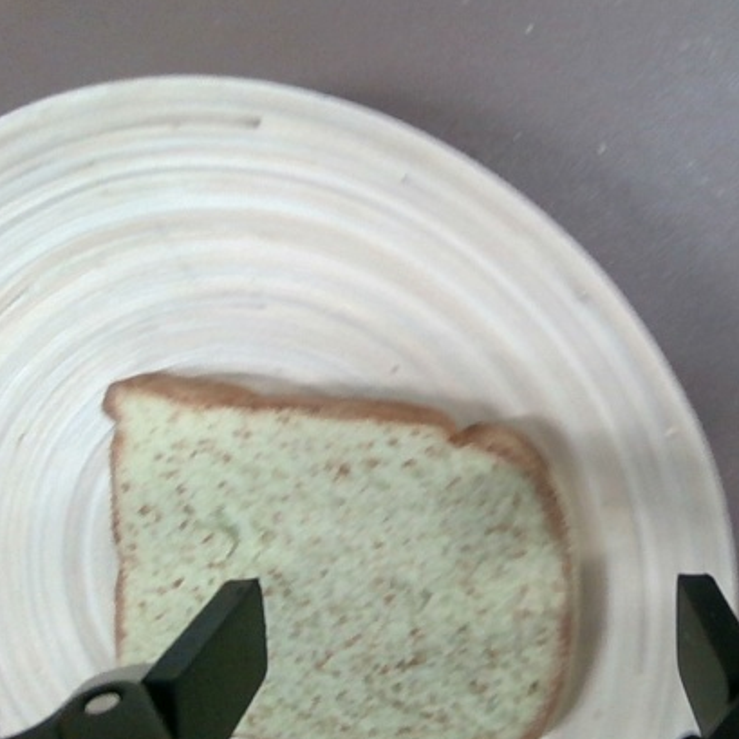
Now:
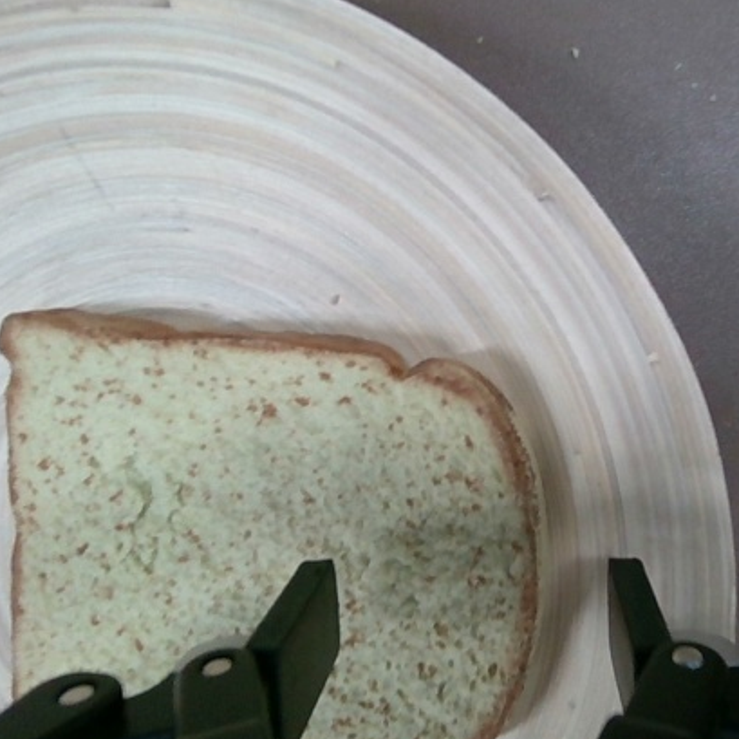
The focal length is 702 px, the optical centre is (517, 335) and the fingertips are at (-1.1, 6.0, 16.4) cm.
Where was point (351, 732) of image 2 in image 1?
[413, 738]
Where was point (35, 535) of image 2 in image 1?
[136, 570]
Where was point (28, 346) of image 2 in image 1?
[130, 409]
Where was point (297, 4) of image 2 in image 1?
[372, 128]
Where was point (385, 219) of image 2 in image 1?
[441, 305]
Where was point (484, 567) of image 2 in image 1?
[529, 602]
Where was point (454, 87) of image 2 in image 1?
[507, 204]
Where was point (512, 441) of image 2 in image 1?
[554, 499]
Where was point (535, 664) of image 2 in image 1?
[570, 681]
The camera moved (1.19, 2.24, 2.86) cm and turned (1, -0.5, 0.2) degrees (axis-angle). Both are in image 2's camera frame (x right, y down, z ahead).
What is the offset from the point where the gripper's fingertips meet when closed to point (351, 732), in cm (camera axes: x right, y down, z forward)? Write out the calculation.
Match in image 1: (413, 738)
Lens distortion: small
Corrected for the turn = (413, 738) rotated by (-1, 0.5, -0.2) degrees = (420, 754)
Parallax in x = 420 - 351 = 69 px
Pixels from centre = 420 - 517 = -97 px
Depth = (focal length * move right - pixels from centre * move ahead) / parallax = (702 * 1.19 - (-97) * 2.86) / 69 = (835.38 - (-277.42)) / 69 = 1112.8 / 69 = 16.1 cm
Right of the camera = (x - centre x) * depth / focal length = (351 - 517) * 16.1 / 702 = -3.8 cm
Down from the camera = (y - centre y) * depth / focal length = (732 - 335) * 16.1 / 702 = 9.1 cm
From the fingertips = (right, down, depth) - fingertips = (-3.8, 9.1, 16.1) - (-1.1, 6.0, 16.4) = (-2.7, 3.1, -0.3) cm
Between the fingers? no
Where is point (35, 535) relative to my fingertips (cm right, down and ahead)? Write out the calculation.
Match in image 1: (136, 570)
Lens distortion: small
Corrected for the turn = (136, 570) rotated by (-1, 0.5, -0.2) degrees = (142, 584)
Parallax in x = 142 - 35 = 107 px
Pixels from centre = 142 - 517 = -375 px
Depth = (focal length * move right - pixels from centre * move ahead) / parallax = (702 * 1.19 - (-375) * 2.86) / 107 = (835.38 - (-1072.5)) / 107 = 1907.88 / 107 = 17.8 cm
Right of the camera: about -12.4 cm
Down from the camera: about 5.2 cm
From the fingertips = (right, down, depth) - fingertips = (-12.4, 5.2, 17.8) - (-1.1, 6.0, 16.4) = (-11.3, -0.8, 1.4) cm
Between the fingers? no
